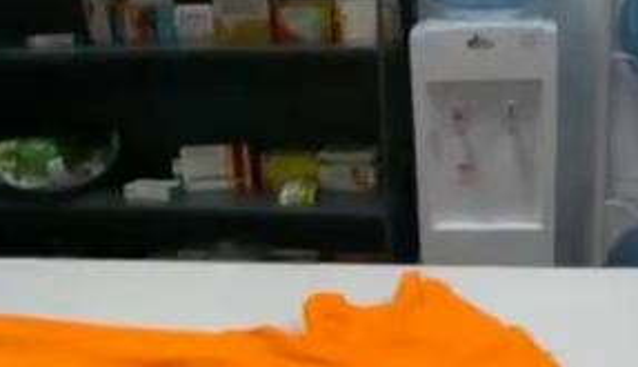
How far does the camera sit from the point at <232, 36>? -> Around 188.8 centimeters.
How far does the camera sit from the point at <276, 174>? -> Around 196.1 centimeters.
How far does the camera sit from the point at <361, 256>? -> Around 200.1 centimeters.
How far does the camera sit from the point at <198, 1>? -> Around 201.9 centimeters.
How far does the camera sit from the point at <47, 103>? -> Around 220.9 centimeters.
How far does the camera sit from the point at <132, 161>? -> Around 219.2 centimeters.
